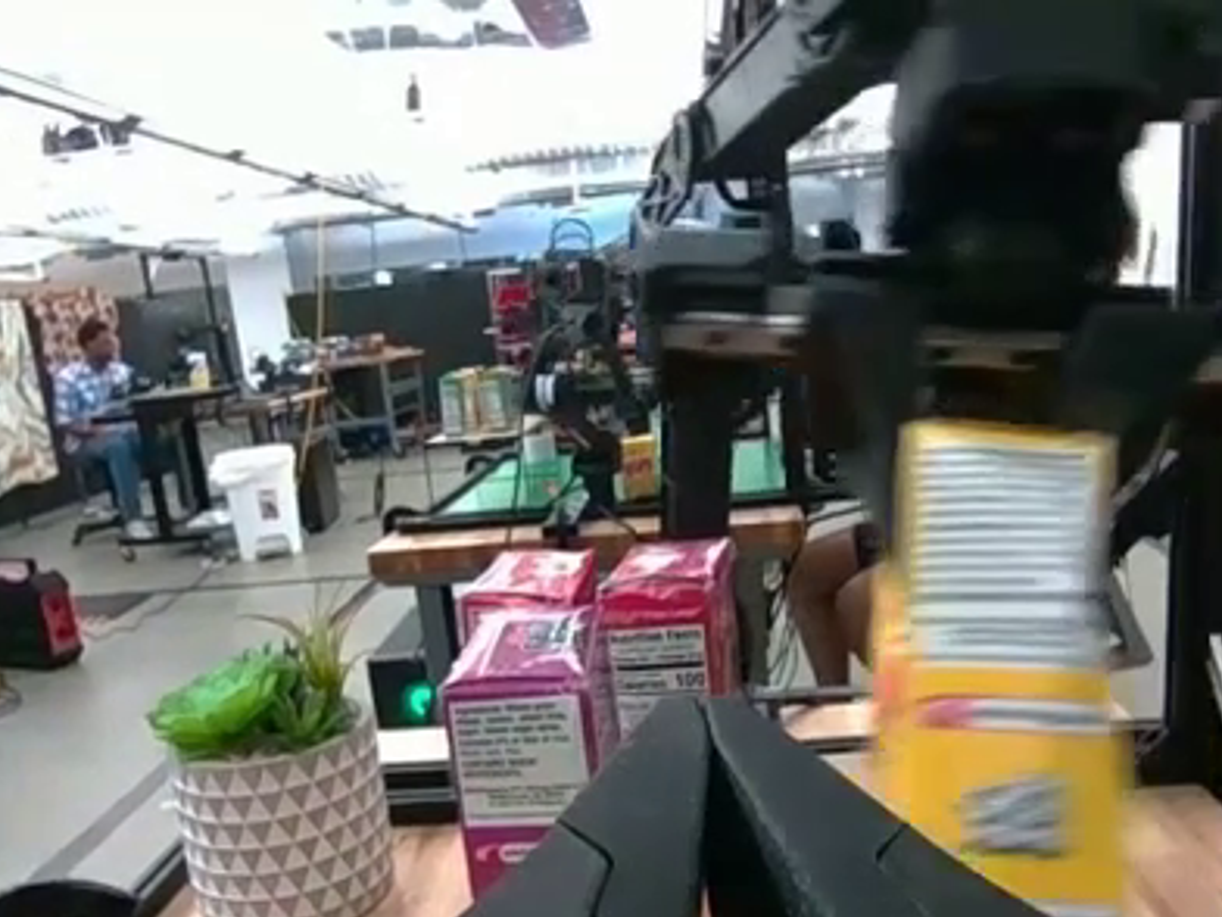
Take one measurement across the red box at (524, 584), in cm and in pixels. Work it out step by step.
Physical size ≈ 5.9 cm
Edges: (458, 606), (595, 562)
Size in pixels = √((595 - 458)² + (606 - 562)²) = 144 px
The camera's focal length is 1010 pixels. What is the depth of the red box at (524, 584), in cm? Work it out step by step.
Depth = focal length · physical size / size in pixels = 1010 · 5.9 / 144 = 41.4 cm
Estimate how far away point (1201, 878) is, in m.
0.613
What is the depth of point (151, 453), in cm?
566.4
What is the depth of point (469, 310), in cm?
554.1
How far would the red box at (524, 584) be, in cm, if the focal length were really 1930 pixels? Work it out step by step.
Depth = focal length · physical size / size in pixels = 1930 · 5.9 / 144 = 79.1 cm
